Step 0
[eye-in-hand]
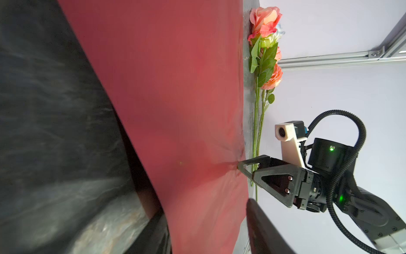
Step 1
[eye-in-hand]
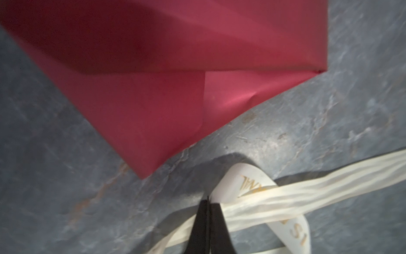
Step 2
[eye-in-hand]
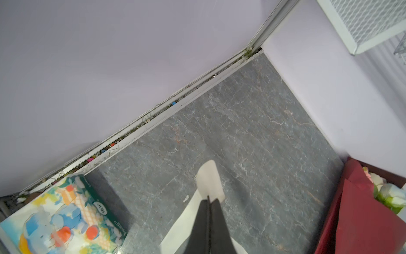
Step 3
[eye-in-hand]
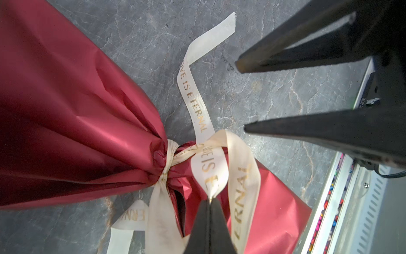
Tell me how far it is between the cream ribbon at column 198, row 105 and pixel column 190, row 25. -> 121 mm
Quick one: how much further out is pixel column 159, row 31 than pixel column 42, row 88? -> 119 mm
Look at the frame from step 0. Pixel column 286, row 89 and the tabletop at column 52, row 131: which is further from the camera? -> pixel column 286, row 89
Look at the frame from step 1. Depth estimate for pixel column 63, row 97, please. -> 95 mm
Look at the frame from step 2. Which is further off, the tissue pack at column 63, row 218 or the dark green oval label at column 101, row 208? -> the dark green oval label
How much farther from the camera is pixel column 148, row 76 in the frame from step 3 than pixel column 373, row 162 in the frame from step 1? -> 94 mm
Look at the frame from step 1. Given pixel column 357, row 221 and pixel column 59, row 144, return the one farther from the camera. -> pixel column 357, row 221
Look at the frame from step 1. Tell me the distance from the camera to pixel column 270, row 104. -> 102 mm
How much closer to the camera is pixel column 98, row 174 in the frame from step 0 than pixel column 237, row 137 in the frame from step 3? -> 32 mm
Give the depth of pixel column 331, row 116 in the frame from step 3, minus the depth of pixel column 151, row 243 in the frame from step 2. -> -244 mm
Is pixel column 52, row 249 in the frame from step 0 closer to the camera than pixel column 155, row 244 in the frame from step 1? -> yes
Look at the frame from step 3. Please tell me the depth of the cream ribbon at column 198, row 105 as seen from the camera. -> 217 mm
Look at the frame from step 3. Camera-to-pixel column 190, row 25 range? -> 231 mm
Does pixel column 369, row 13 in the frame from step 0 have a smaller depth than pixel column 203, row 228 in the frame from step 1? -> no
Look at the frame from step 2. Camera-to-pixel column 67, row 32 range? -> 133 mm
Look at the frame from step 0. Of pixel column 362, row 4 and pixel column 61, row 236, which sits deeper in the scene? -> pixel column 362, row 4
